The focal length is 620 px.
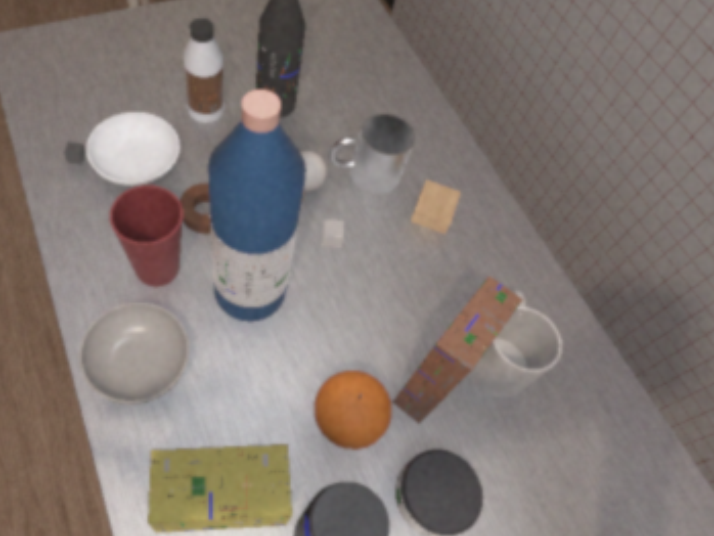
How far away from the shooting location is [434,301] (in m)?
0.782

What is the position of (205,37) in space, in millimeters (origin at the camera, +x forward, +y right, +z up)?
(751, -188, 284)

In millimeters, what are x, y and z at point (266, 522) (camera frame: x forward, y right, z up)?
(585, -88, -246)

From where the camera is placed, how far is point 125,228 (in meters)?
0.674

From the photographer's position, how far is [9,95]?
824mm

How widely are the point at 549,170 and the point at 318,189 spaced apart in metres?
0.372

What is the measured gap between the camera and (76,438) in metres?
1.322

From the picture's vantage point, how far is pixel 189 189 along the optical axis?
2.549ft

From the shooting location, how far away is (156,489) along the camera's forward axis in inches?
21.31

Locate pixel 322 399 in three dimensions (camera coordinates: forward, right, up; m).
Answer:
(0.630, -0.037, -0.135)

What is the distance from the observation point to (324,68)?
954 millimetres

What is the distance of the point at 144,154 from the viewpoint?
2.657ft

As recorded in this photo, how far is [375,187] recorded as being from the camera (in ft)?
2.752
